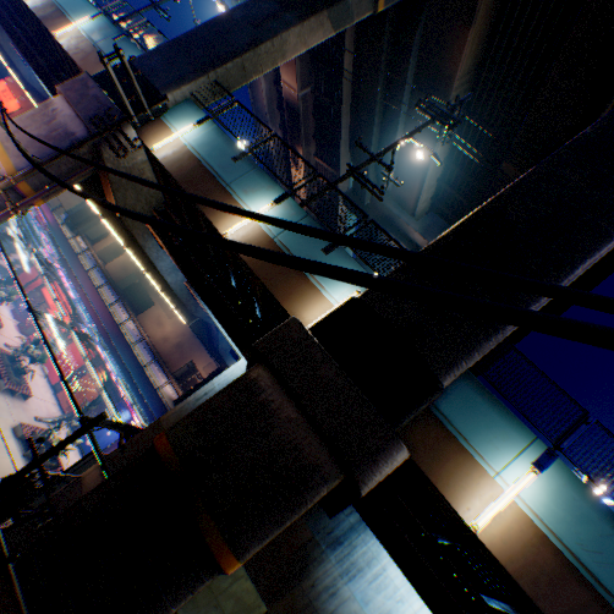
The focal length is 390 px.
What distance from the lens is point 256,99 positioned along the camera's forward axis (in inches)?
1429

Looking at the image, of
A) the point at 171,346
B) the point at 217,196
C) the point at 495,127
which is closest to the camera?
the point at 217,196

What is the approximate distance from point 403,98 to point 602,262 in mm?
13455

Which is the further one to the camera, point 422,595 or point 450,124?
point 450,124

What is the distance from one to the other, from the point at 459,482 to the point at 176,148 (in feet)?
44.9

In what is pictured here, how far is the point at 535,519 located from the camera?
333 inches

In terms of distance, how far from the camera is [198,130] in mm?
14407

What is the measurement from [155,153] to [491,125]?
701 inches

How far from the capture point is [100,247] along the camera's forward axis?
6376cm

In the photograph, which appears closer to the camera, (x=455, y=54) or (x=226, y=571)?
(x=226, y=571)

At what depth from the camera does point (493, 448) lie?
910 cm

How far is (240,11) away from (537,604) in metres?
21.6

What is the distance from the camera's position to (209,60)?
1519 centimetres

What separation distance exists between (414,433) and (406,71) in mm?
20130

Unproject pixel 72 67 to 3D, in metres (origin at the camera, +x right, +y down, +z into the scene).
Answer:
(-11.50, -11.67, 18.65)

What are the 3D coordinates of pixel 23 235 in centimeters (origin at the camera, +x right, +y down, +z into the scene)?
(-1959, -491, 2597)

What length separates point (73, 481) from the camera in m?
17.3

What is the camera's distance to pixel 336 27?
57.1 feet

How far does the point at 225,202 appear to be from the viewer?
12.8 meters

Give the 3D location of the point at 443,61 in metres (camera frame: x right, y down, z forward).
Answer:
(6.71, -12.18, 20.09)

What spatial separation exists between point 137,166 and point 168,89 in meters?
3.08

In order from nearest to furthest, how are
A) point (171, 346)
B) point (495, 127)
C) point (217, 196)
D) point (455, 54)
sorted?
1. point (217, 196)
2. point (455, 54)
3. point (495, 127)
4. point (171, 346)

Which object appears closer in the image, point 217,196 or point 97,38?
point 217,196
